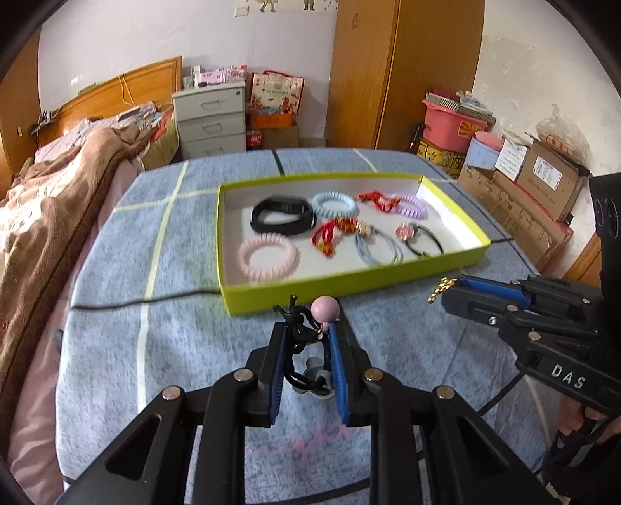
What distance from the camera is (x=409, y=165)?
15.82 inches

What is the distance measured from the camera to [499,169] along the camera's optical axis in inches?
26.96

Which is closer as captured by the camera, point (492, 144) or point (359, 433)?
point (359, 433)

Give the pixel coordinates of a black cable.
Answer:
[503,394]

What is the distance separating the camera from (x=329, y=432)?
0.121m

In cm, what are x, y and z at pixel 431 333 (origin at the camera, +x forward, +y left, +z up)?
(17.2, -10.3, -5.5)

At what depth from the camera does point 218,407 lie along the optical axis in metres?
0.061

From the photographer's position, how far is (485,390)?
0.437ft

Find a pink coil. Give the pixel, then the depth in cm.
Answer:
(268,256), 21.3 cm

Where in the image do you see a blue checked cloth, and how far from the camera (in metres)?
[186, 342], 0.151 metres

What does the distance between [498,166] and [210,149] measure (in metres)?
1.450

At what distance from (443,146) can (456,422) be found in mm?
1179

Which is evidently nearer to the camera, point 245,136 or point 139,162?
point 139,162

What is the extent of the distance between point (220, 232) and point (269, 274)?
0.055 metres

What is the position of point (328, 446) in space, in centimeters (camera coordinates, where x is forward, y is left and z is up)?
(11.4, -1.3, -10.8)

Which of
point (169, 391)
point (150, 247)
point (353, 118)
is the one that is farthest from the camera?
point (353, 118)

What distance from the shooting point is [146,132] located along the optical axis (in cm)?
85.7

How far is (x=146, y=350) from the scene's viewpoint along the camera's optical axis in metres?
0.140

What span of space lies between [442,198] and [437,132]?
0.895 m

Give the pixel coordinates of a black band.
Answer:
(281, 215)

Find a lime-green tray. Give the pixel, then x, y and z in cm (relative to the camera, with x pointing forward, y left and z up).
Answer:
(334,282), at (17.0, -2.0, -1.1)

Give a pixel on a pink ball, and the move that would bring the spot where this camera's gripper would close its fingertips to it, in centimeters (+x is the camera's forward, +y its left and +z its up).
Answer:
(325, 309), offset (-0.9, -1.0, 1.3)

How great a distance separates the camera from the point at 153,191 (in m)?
0.287
